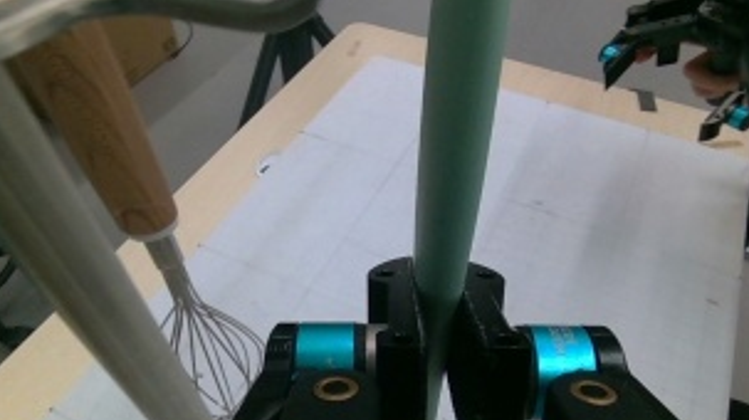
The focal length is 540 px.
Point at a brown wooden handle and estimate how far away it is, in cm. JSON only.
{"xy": [70, 72], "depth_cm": 15.3}
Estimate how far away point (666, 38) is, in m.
0.445
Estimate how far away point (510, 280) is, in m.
0.521
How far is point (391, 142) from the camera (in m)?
0.641
